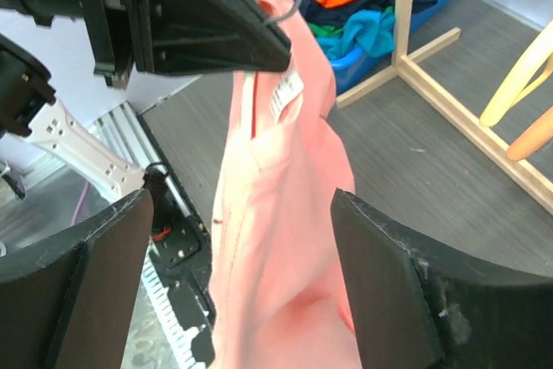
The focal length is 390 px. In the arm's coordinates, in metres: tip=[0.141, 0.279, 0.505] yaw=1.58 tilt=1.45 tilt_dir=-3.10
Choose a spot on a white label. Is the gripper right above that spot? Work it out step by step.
White label: pixel (289, 86)
Going straight down, the gripper lands at: (332, 347)
Offset right in the image ~ 0.017 m, after correcting for the viewing angle (in raw pixels, the point is left of the landing spot)
Offset up in the image ~ 0.094 m
Image right, in the arm's axes = (cos(yaw), sin(yaw)) = (cos(1.58), sin(1.58)) = (-0.009, 1.000)
Image up, in the arm's axes = (-sin(yaw), cos(yaw)) = (-1.000, -0.009)
Move = offset right * image right + offset up * image up = 0.017 * (-0.009, 1.000) + 0.094 * (-1.000, -0.009) = (-0.094, 0.016) m
New position = tip + move = (0.141, 0.279) + (-0.094, 0.016) = (0.047, 0.295) m
Distance to move = sqrt((-0.094)**2 + 0.016**2) = 0.095 m
Lined up (within 0.02 m)? 0.095 >= 0.02, so no
